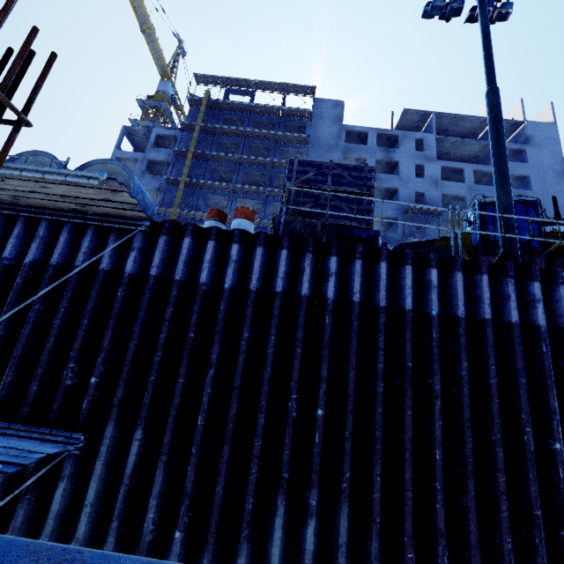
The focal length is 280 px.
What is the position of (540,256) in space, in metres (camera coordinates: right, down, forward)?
(8.38, -0.81, 9.14)

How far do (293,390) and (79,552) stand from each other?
13.5ft

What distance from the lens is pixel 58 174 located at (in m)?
4.46

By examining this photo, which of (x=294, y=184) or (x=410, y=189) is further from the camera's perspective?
(x=410, y=189)

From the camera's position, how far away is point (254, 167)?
34.6 metres

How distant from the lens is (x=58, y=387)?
4953 millimetres

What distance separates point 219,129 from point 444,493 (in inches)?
1538

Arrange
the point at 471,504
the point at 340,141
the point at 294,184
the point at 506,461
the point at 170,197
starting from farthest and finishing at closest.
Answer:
the point at 340,141, the point at 170,197, the point at 294,184, the point at 506,461, the point at 471,504

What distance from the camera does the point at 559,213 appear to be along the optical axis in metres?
9.98

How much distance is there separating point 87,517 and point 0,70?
5758mm

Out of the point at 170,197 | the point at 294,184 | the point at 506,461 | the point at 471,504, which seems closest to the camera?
the point at 471,504

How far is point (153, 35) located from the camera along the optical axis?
46781 millimetres

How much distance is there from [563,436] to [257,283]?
237 inches

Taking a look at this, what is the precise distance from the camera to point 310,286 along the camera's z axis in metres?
5.54

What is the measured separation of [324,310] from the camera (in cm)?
538

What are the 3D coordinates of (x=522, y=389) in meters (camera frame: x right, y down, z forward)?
(4.23, 1.90, 4.97)

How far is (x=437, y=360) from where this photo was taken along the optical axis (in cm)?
510

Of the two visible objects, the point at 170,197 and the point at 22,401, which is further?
the point at 170,197

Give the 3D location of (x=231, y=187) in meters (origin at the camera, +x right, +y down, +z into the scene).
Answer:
(-5.71, -10.67, 31.75)

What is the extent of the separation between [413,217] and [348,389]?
32647mm

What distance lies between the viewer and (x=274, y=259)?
5766 mm

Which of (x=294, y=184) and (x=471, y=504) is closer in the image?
(x=471, y=504)

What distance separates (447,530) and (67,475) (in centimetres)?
610
